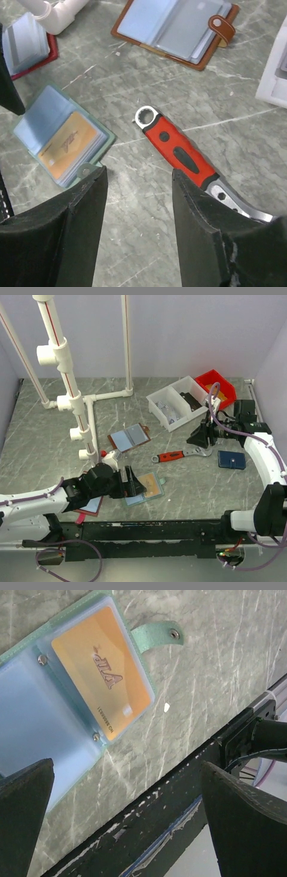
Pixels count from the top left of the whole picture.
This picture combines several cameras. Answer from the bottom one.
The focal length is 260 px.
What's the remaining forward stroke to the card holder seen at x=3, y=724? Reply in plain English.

Along the tool axis, the card holder seen at x=3, y=724 sits beyond the tool tip by 19 millimetres.

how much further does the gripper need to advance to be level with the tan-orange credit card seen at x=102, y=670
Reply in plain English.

The approach-axis offset between the TCP and the tan-orange credit card seen at x=102, y=670 is 74 millimetres.

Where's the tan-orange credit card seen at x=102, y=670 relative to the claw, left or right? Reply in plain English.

To bring the tool in line with the tan-orange credit card seen at x=102, y=670, nudge it left.

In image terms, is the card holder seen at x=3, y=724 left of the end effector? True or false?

True

